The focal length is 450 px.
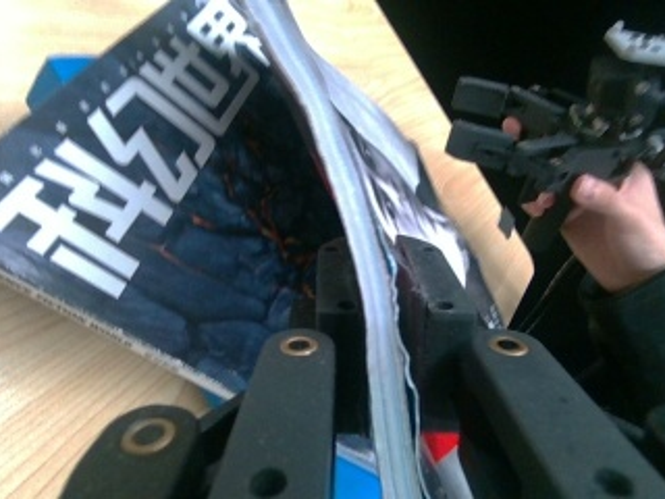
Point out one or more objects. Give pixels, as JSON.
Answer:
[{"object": "pages", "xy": [377, 271]}]

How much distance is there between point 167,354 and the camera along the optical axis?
0.143 meters

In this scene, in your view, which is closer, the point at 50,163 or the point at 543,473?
the point at 543,473

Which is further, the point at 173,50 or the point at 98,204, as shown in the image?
the point at 173,50

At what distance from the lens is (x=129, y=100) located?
0.170 m

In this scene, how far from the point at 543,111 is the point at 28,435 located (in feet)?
1.175

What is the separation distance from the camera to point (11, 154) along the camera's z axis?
5.25 inches

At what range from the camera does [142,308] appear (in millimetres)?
143

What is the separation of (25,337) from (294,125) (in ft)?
0.495

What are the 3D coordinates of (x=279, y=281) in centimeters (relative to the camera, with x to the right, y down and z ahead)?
(-2.2, 1.3, 18.6)

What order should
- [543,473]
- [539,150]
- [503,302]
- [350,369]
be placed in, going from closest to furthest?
[543,473] → [350,369] → [539,150] → [503,302]

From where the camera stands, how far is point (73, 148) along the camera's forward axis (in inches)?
5.81

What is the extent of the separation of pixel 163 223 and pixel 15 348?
0.070 m

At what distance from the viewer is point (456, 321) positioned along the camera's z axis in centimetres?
7.6

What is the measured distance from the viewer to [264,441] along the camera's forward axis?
5.3 centimetres

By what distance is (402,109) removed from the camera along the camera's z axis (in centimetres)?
46.0

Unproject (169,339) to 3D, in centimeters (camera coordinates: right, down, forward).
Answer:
(-5.3, 2.9, 14.5)

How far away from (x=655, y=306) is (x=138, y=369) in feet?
1.168
